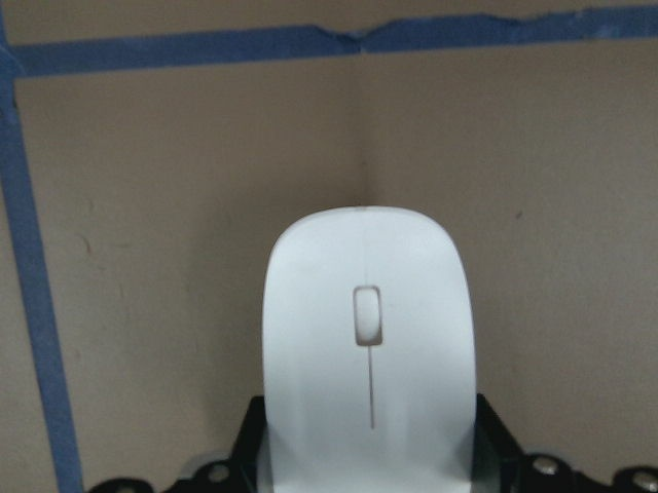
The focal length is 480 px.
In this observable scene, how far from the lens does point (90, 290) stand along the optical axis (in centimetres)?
16.5

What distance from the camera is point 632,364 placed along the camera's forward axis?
17.6cm

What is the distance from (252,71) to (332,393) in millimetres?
103

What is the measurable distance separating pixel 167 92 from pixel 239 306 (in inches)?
2.95

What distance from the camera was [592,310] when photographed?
172 millimetres

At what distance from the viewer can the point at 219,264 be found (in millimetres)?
165

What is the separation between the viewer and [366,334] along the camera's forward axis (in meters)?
0.13

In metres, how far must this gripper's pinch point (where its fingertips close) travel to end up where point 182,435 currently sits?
0.07

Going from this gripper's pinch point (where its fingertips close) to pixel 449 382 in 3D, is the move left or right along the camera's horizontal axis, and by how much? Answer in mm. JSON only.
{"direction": "right", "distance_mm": 21}

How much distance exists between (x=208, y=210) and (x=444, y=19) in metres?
0.10

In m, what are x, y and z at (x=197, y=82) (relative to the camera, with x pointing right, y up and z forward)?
(-0.042, 0.053, 0.153)

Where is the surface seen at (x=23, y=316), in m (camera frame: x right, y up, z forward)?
(-0.107, -0.024, 0.166)

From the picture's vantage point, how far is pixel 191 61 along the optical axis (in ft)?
0.50

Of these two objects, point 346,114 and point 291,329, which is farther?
point 346,114

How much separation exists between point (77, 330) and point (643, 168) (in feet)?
0.67

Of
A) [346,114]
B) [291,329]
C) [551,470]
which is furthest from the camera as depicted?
[346,114]

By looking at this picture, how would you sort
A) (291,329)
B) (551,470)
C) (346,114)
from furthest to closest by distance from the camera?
(346,114)
(291,329)
(551,470)

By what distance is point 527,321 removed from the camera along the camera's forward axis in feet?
0.56

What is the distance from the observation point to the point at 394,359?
0.13m

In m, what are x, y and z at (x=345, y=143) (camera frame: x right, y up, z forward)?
(0.005, 0.035, 0.158)

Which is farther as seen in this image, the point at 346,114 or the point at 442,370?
the point at 346,114

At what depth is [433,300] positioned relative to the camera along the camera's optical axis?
13.4 centimetres

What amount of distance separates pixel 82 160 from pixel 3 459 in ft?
0.38

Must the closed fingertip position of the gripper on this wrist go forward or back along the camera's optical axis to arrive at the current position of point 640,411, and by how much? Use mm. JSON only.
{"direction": "forward", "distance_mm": 19}

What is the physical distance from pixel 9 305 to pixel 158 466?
0.259 ft

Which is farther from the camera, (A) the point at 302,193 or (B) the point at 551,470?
(A) the point at 302,193

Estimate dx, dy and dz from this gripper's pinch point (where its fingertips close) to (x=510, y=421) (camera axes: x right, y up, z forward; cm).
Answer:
(5.5, -0.7, 1.8)
